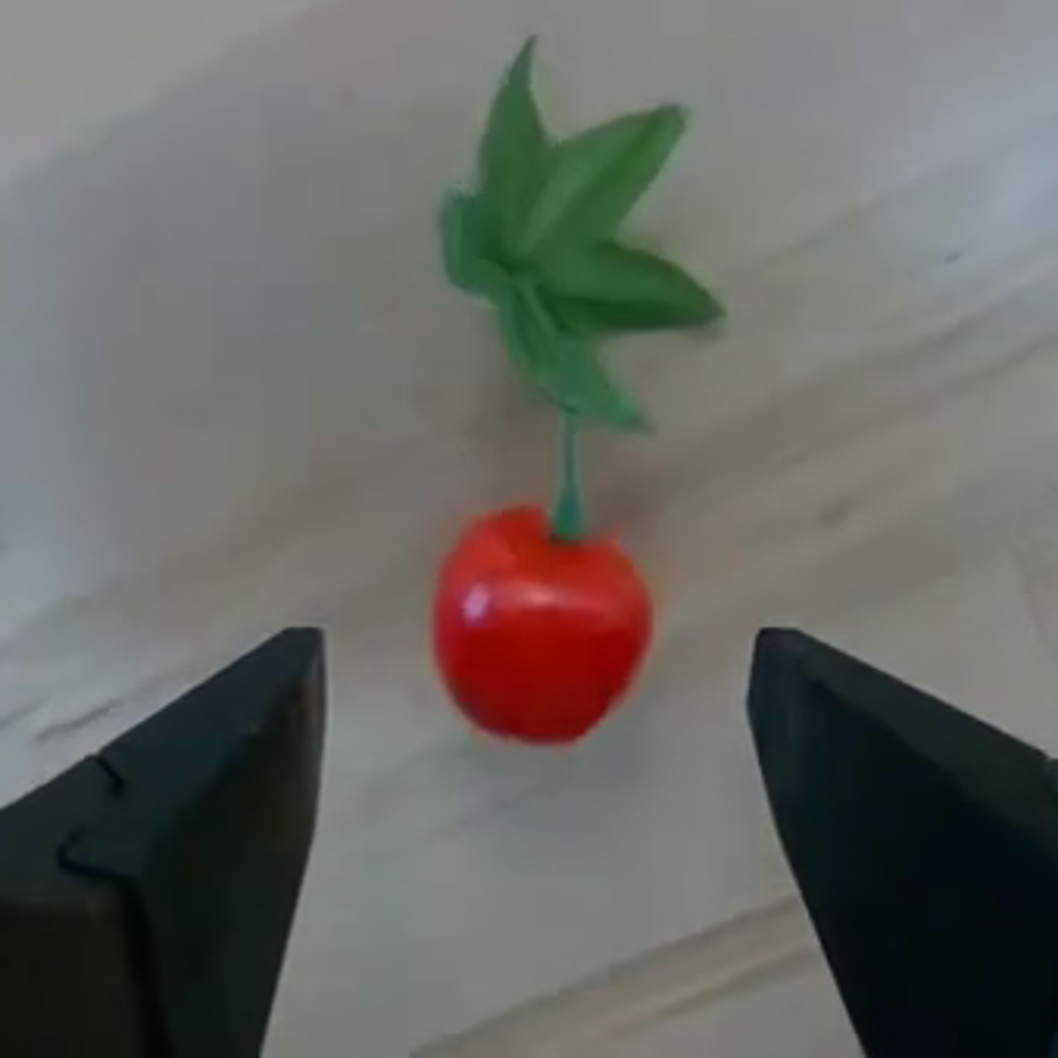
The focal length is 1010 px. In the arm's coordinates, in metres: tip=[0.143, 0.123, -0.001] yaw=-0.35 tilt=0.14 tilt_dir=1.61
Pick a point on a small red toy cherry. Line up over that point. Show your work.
Small red toy cherry: at (541, 625)
Going straight down, the gripper lands at: (560, 679)
Offset right in the image ≈ -0.002 m
Offset up in the image ≈ 0.007 m
Image right, in the arm's axes = (cos(yaw), sin(yaw)) = (cos(-0.35), sin(-0.35)) = (0.939, -0.343)
Image up, in the arm's axes = (-sin(yaw), cos(yaw)) = (0.343, 0.939)
Move = offset right × image right + offset up × image up = -0.002 × (0.939, -0.343) + 0.007 × (0.343, 0.939) = (0.001, 0.007) m
Goal = tip + move = (0.143, 0.123) + (0.001, 0.007) = (0.144, 0.130) m
Distance to move = √(0.001² + 0.007²) = 0.007 m
Lined up already (within 0.02 m)? 0.007 < 0.02, so yes
